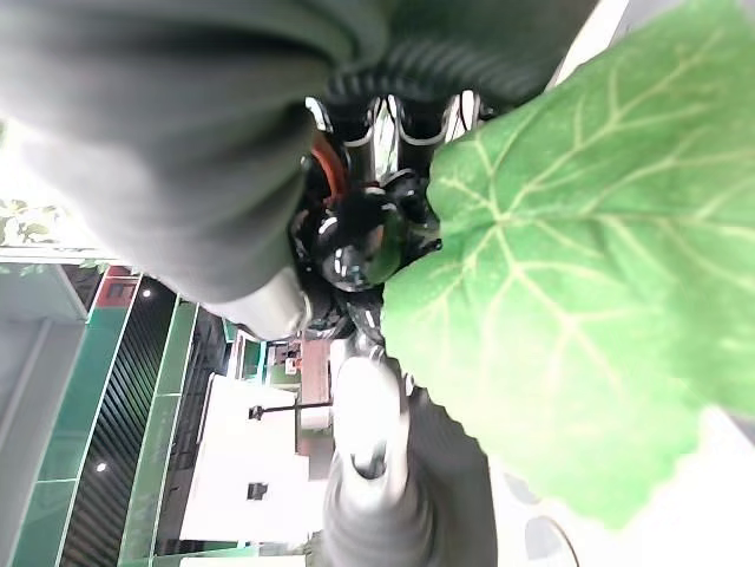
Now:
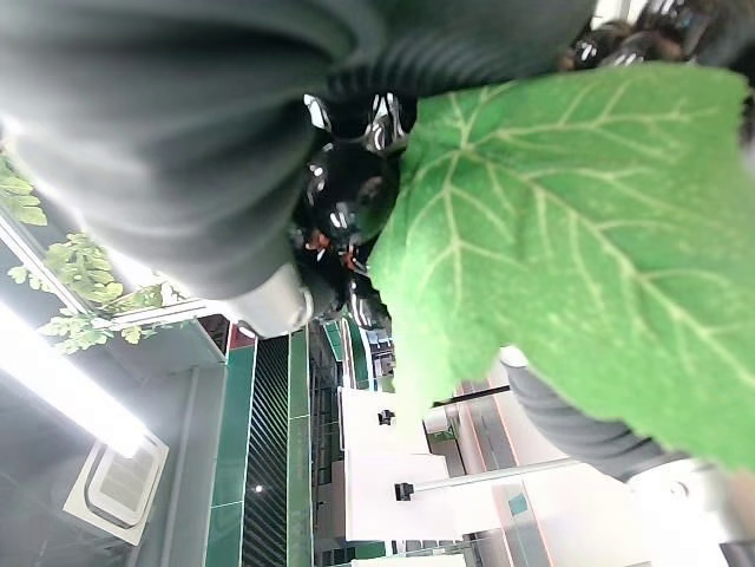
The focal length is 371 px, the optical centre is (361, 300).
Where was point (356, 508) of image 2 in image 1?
[200, 504]
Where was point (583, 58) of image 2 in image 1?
hidden
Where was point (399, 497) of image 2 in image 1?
[250, 496]
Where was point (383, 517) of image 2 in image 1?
[228, 515]
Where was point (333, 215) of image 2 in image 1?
moved
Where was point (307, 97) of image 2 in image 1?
on the gripper
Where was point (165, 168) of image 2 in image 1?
on the gripper
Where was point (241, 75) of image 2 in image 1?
on the gripper
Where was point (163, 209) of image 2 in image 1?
on the gripper
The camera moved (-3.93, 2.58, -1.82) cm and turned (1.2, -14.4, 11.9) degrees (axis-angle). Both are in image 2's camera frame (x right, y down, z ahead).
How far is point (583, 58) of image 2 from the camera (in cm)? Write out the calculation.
In image 1: hidden, so can't triangulate
Estimated depth ≈ 14.6 cm
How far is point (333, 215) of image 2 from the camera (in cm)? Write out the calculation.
In image 1: it moved, so can't triangulate
Estimated depth ≈ 8.6 cm
